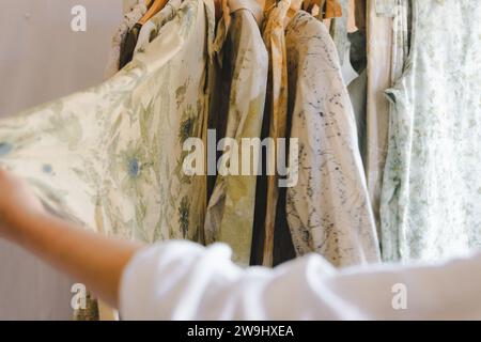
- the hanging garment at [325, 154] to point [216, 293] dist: 0.59 meters
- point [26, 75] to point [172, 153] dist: 0.61 meters
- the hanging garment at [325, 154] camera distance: 1.50 meters
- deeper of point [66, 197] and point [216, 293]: point [66, 197]
